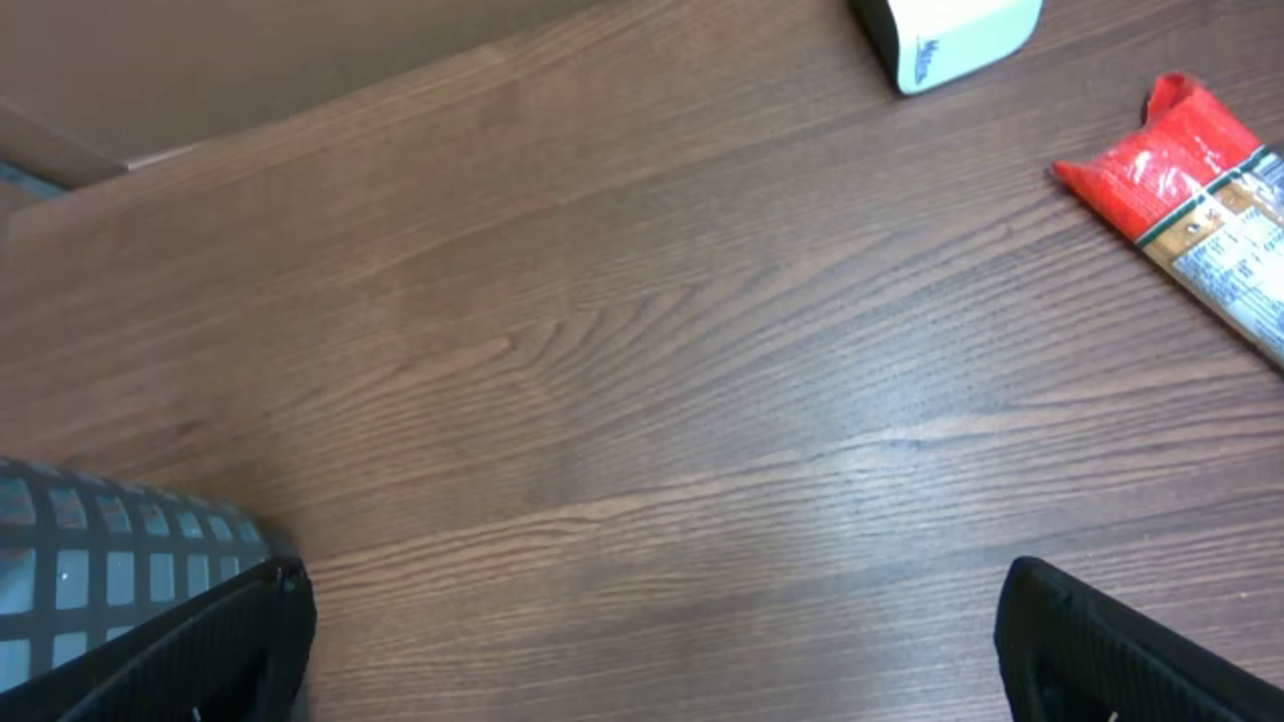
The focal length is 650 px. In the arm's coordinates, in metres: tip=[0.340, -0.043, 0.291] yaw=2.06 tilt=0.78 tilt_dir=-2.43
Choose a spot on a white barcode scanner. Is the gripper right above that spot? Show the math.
White barcode scanner: at (943, 39)
Spot straight below the gripper: (753, 572)
Gap right in the image ≈ 0.128 m
Gap up in the image ≈ 0.309 m
Image right, in the arm's axes = (cos(yaw), sin(yaw)) = (cos(2.06), sin(2.06)) = (-0.470, 0.883)
Image up, in the arm's axes = (-sin(yaw), cos(yaw)) = (-0.883, -0.470)
Move = gap right · image right + gap up · image up = 0.128 · (-0.470, 0.883) + 0.309 · (-0.883, -0.470) = (-0.333, -0.032) m
Goal = tip + move = (0.340, -0.043) + (-0.333, -0.032) = (0.007, -0.075) m
Length of the move = √((-0.333)² + (-0.032)²) = 0.335 m
Lined up (within 0.02 m)? 0.335 ≥ 0.02, so no
